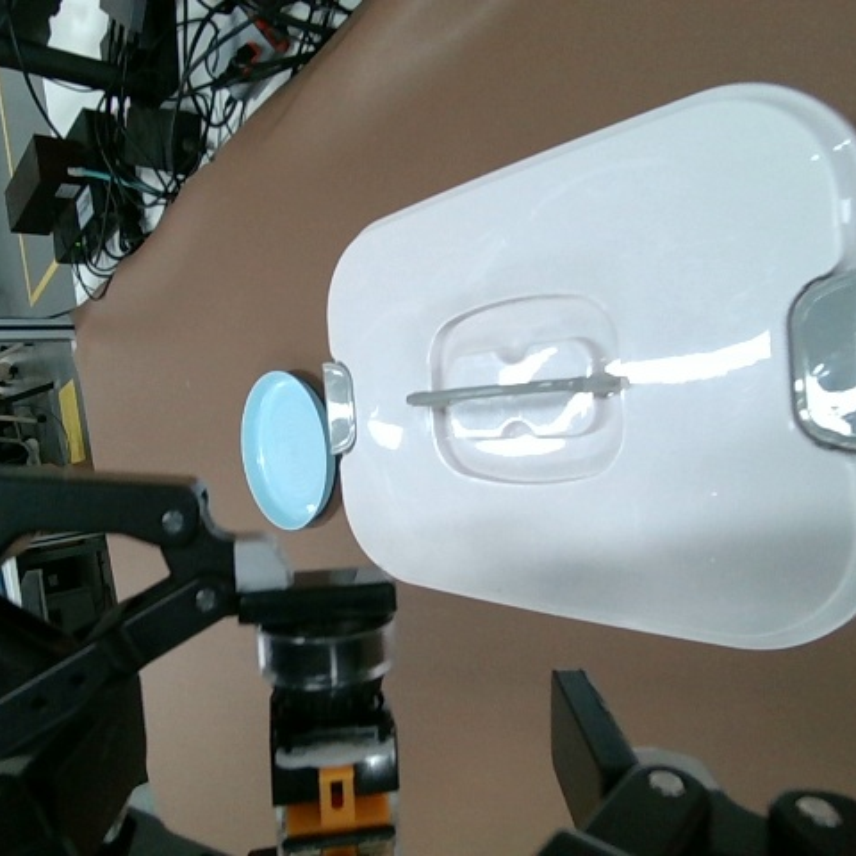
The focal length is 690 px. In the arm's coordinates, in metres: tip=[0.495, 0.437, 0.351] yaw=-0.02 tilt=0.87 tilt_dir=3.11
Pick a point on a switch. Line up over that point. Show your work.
Switch: pixel (332, 716)
Where the gripper would land: (347, 682)
Error right in the picture ≈ 0.004 m
Error up in the picture ≈ -0.005 m
Picture right, in the arm's axes = (cos(yaw), sin(yaw)) = (cos(-0.02), sin(-0.02)) = (1.000, -0.020)
Picture up, in the arm's axes = (-sin(yaw), cos(yaw)) = (0.020, 1.000)
Move = error right · picture right + error up · picture up = 0.004 · (1.000, -0.020) + (-0.005) · (0.020, 1.000) = (0.004, -0.005) m
Target = tip + move = (0.495, 0.437) + (0.004, -0.005) = (0.499, 0.432) m
Length of the move = √(0.004² + (-0.005)²) = 0.006 m
Already lined up (within 0.02 m)? 0.006 < 0.02, so yes
